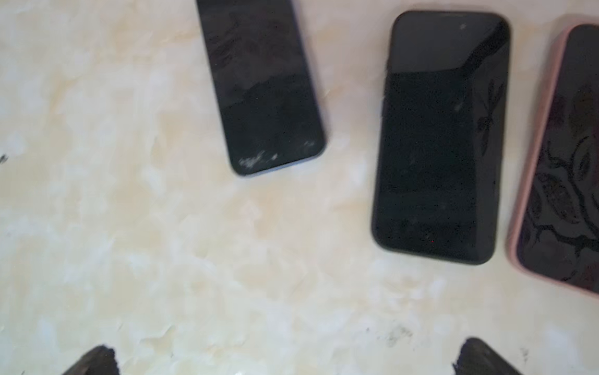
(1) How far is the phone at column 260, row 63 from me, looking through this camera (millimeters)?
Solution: 247 millimeters
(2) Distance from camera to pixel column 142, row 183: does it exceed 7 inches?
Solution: Yes
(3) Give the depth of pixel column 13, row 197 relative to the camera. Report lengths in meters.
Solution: 0.278 meters
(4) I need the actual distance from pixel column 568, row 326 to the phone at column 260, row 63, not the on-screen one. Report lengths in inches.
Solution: 9.8 inches
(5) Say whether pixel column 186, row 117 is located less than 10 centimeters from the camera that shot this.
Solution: No
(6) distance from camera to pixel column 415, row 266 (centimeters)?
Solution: 23.5 centimeters
